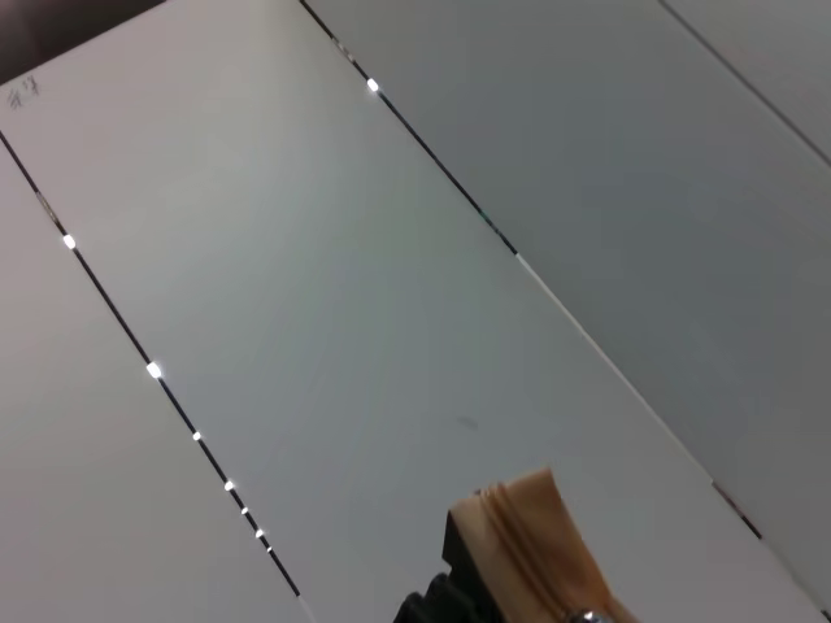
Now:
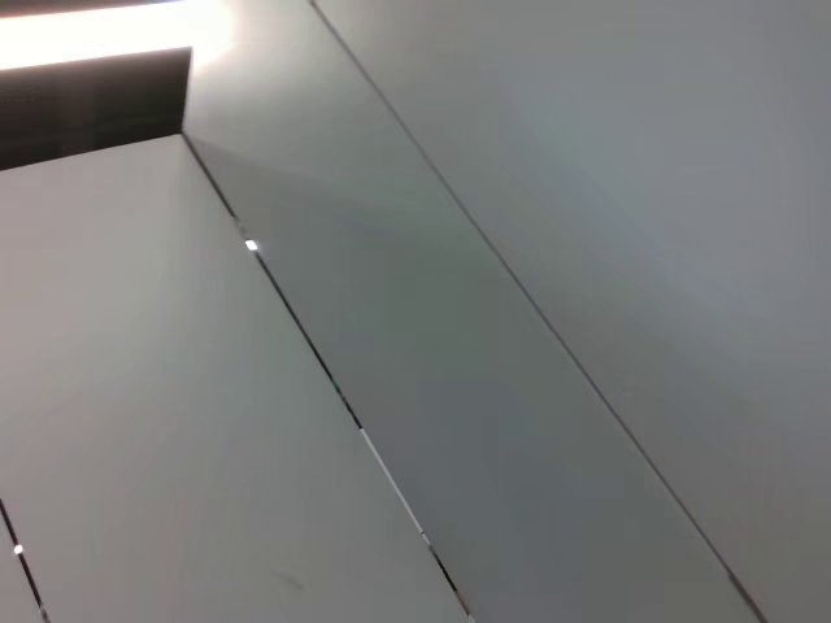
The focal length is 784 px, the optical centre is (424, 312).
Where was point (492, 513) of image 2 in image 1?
[684, 322]
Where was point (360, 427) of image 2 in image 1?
[514, 252]
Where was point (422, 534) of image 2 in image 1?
[603, 355]
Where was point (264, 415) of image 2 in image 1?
[408, 257]
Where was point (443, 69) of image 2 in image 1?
out of view
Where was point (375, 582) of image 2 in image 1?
[560, 412]
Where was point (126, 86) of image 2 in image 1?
out of view
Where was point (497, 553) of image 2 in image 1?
[696, 365]
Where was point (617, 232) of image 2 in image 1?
out of view
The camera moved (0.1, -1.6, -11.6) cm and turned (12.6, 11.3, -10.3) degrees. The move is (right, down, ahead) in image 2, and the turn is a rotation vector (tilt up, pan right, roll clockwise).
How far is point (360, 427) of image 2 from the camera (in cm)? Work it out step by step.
In image 1: (514, 252)
Lens distortion: small
With the camera's turn undone = (514, 252) rotated by (-12.6, -11.3, 10.3) degrees = (353, 428)
Shift in x = 353 − 360 = -7 px, too small to triangulate
Depth ≈ 105.4 cm
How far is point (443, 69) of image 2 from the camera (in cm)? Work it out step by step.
In image 1: out of view, so can't triangulate
Depth ≈ 71.9 cm
